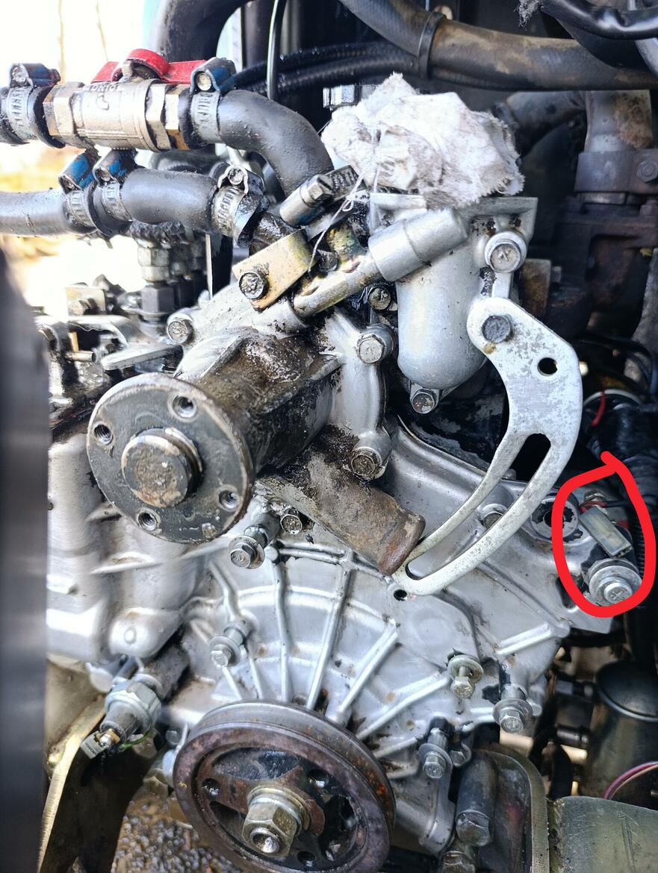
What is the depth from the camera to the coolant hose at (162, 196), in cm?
28.1
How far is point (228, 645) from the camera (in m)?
0.373
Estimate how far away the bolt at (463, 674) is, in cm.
36.0
